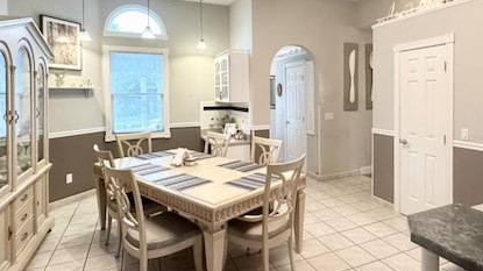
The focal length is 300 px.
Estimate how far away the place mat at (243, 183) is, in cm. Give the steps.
Edges: (227, 184), (265, 175)
Real span ≈ 30.9 cm
Span in pixels = √((265 - 227)² + (184 - 175)²) = 39 px
Distance from the camera = focal length · real span / span in pixels = 300 · 30.9 / 39 = 237.7 cm
